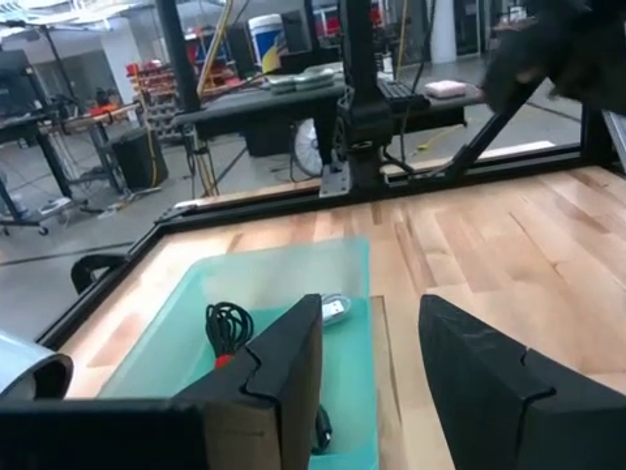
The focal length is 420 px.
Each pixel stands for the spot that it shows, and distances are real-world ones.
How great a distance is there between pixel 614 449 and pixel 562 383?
20mm

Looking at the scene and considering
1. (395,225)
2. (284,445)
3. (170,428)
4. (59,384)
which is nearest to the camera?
(170,428)

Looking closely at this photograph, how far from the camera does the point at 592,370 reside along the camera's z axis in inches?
11.74

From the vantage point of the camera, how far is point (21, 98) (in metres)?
3.405

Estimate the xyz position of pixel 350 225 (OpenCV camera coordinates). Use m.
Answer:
(0.056, -0.015, 0.630)

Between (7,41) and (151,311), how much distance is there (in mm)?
4452

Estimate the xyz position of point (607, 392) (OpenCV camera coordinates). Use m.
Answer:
(0.043, 0.023, 0.059)

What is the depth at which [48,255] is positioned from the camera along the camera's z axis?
3133 mm

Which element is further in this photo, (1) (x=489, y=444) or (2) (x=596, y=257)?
(2) (x=596, y=257)

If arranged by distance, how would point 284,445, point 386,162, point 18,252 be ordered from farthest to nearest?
point 18,252, point 386,162, point 284,445

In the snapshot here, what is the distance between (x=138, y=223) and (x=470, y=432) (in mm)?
3538

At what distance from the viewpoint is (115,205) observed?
3758 millimetres

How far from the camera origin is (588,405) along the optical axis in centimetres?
5.4

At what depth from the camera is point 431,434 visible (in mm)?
281

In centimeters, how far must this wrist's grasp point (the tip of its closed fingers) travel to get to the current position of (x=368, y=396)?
24.0

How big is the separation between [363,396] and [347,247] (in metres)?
0.214

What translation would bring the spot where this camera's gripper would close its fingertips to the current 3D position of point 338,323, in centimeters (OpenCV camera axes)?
(1.0, 6.7, 30.6)

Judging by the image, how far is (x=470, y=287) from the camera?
1.384 ft

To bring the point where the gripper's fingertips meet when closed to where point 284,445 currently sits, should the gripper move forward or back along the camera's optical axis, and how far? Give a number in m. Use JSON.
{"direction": "back", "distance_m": 0.047}

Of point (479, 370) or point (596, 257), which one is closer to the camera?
point (479, 370)

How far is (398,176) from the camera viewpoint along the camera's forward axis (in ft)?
2.359

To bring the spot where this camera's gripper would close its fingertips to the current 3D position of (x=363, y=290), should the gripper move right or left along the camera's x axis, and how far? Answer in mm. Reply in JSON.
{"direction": "right", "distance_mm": 39}

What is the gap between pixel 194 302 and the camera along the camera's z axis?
460 millimetres

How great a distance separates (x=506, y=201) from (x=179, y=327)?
1.518 ft

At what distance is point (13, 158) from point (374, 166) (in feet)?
13.775

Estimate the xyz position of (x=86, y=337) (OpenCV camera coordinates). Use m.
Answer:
(-0.258, 0.117, 0.491)
